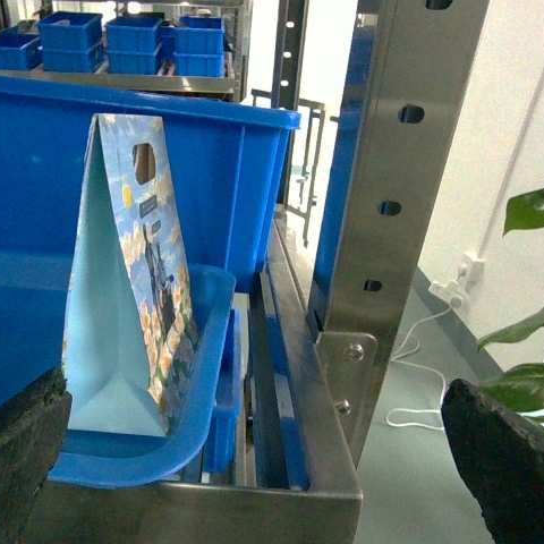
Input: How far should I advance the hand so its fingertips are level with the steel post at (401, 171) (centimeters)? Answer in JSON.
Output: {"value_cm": 16}
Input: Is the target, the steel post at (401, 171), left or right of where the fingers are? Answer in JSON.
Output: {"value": "right"}
